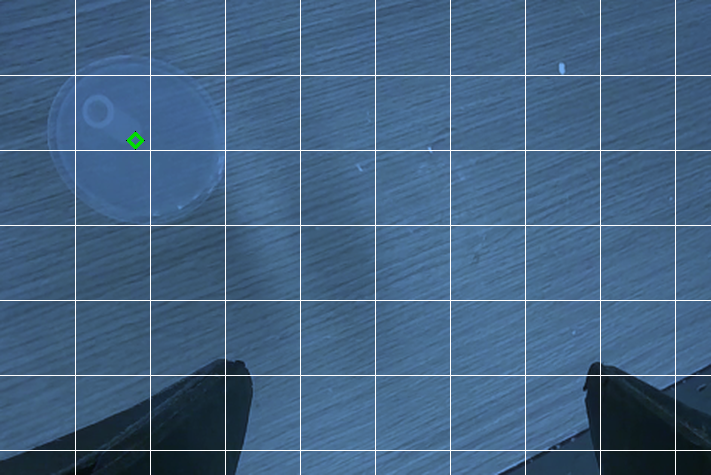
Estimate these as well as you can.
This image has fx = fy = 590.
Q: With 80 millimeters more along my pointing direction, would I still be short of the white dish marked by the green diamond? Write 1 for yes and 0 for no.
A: 1
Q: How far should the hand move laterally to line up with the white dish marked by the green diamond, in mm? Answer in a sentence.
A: The lateral move that lines the hand up with the white dish marked by the green diamond is 111 millimeters left.
